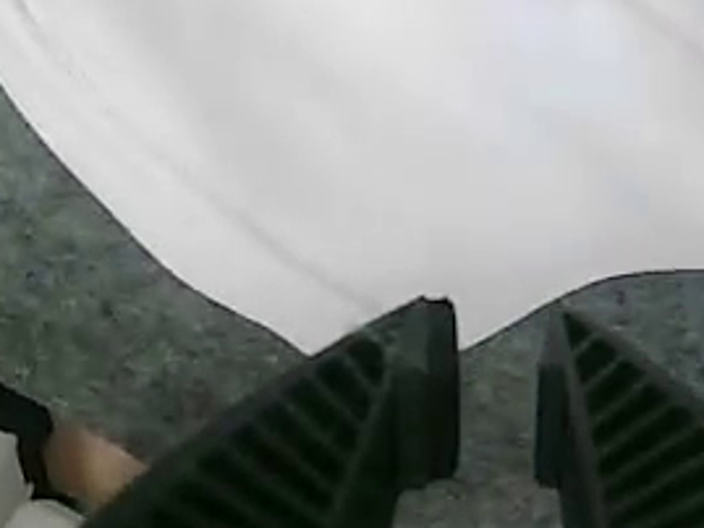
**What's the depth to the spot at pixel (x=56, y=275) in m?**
Approx. 0.237 m.

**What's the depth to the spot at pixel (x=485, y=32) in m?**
Approx. 0.185 m.

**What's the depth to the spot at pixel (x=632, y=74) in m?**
Approx. 0.183 m.

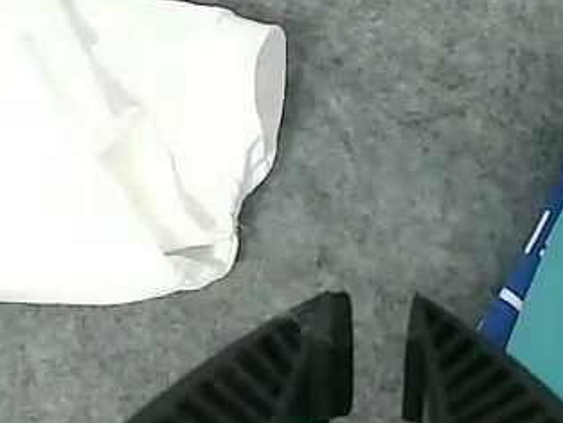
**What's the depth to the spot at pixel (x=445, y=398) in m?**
Approx. 0.105 m.

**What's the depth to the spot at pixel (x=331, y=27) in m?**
Approx. 0.321 m.

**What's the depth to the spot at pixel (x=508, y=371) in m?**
Approx. 0.107 m.

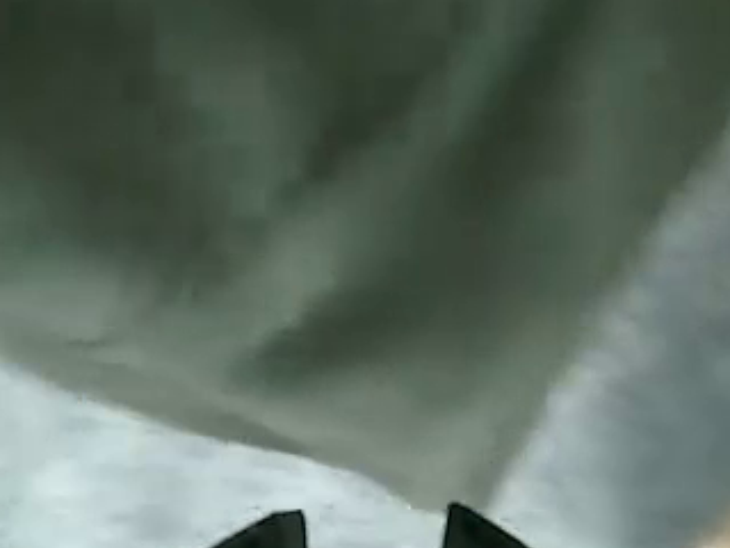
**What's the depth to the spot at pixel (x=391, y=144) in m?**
Approx. 0.164 m.

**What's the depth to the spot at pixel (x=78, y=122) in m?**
Approx. 0.155 m.

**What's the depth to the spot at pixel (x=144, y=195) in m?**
Approx. 0.161 m.

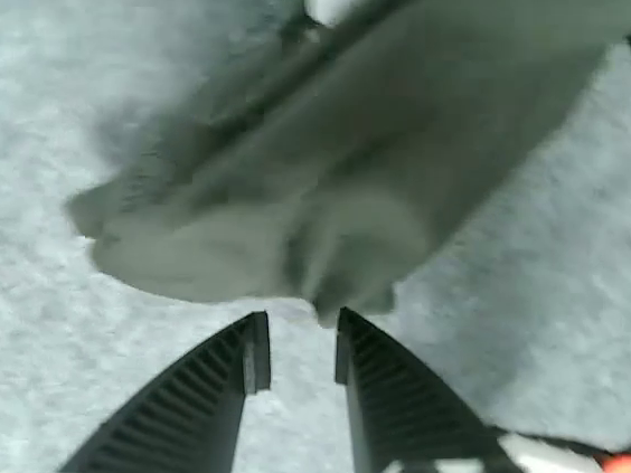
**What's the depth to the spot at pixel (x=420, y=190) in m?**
Approx. 0.186 m.

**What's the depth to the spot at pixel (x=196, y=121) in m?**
Approx. 0.183 m.

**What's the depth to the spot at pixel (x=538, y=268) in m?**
Approx. 0.215 m.

